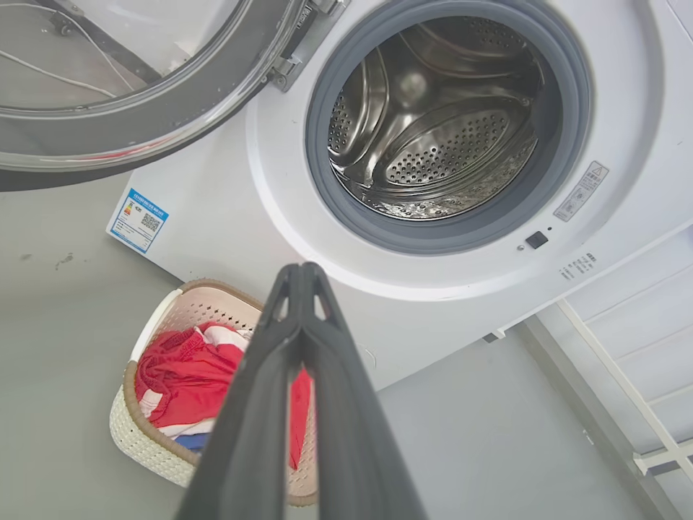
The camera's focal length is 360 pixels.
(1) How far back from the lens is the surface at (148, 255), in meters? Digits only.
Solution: 0.594
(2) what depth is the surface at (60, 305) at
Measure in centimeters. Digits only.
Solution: 48.4
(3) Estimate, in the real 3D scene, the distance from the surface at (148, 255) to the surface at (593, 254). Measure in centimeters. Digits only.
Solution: 69.7
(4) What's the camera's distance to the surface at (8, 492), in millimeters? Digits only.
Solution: 342
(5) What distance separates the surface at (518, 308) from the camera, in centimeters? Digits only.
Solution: 58.4
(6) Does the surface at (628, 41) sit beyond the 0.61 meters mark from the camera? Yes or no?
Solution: No.
